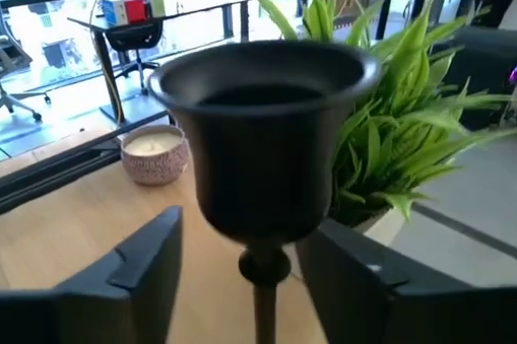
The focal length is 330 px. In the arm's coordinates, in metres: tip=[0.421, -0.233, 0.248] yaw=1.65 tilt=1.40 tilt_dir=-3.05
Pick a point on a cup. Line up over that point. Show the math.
Cup: pixel (262, 130)
Going straight down, the gripper lands at: (244, 219)
Gap right in the picture ≈ 0.004 m
Gap up in the picture ≈ -0.029 m (measured parallel to the ground, though from here the point appears above the landing spot)
Picture right, in the arm's axes = (cos(yaw), sin(yaw)) = (cos(1.65), sin(1.65)) = (-0.079, 0.997)
Picture up, in the arm's axes = (-sin(yaw), cos(yaw)) = (-0.997, -0.079)
Move = gap right * picture right + gap up * picture up = 0.004 * (-0.079, 0.997) + (-0.029) * (-0.997, -0.079) = (0.029, 0.006) m
Goal = tip + move = (0.421, -0.233) + (0.029, 0.006) = (0.450, -0.227) m
Length of the move = sqrt(0.029^2 + 0.006^2) = 0.030 m
Lined up before moving (within 0.02 m)? 0.030 >= 0.02, so no
